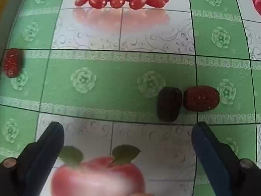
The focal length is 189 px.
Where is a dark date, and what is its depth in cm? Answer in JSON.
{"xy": [169, 104], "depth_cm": 13.2}
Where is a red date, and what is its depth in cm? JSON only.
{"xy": [201, 99], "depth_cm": 13.1}
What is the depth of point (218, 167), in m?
0.071
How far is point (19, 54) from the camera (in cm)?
16.5
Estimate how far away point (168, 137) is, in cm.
13.9
